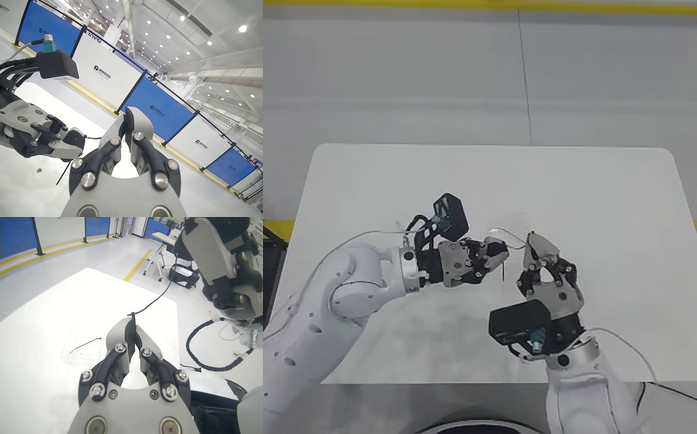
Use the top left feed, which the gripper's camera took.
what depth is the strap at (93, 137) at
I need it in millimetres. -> I'd say 466 mm.
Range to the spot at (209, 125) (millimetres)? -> Approximately 2426 mm.
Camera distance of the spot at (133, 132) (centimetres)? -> Maybe 9.7 cm.
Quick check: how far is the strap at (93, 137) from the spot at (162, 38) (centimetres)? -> ~648.7 cm
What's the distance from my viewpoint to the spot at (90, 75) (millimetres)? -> The depth is 2046 mm.
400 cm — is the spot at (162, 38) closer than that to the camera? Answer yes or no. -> no
